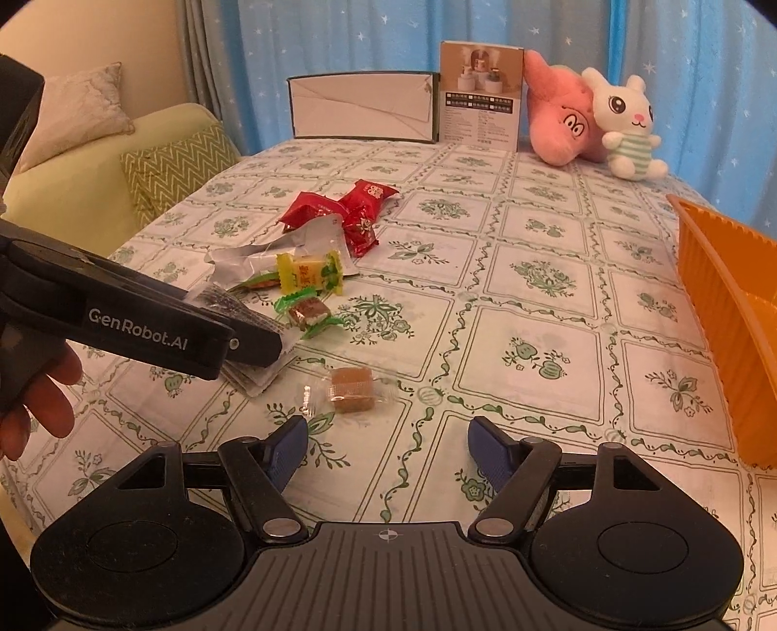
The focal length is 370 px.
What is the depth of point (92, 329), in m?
0.08
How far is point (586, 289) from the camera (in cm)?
24.4
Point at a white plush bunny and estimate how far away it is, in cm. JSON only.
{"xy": [621, 108], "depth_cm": 37.6}
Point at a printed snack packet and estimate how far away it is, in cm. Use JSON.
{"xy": [319, 272], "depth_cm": 23.8}
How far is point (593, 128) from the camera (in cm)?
44.8
